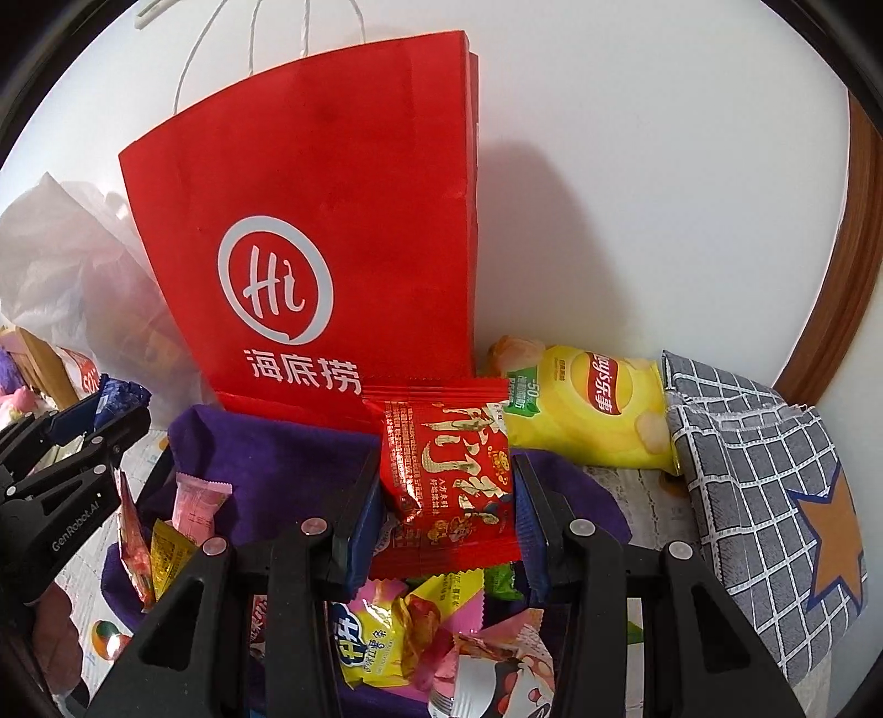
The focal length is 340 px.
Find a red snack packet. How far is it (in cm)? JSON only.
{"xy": [446, 469], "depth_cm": 10.1}
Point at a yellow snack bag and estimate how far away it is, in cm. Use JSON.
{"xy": [596, 410], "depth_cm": 24.9}
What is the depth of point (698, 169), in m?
0.19
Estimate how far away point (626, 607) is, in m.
0.05
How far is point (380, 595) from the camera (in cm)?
13.1
